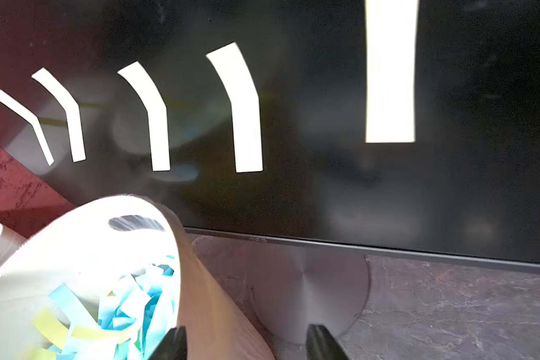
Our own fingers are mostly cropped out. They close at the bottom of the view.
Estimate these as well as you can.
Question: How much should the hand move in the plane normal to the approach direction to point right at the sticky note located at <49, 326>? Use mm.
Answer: 232 left, then 201 down

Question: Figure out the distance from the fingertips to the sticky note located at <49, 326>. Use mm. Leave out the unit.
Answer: 347

